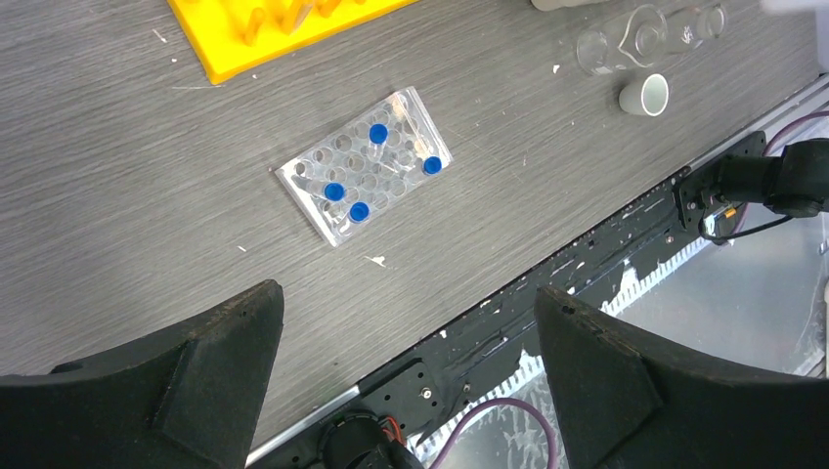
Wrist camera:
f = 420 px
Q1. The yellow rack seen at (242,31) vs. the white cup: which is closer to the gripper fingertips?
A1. yellow rack

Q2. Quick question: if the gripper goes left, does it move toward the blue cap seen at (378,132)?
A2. yes

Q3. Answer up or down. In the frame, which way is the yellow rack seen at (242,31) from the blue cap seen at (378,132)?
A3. up

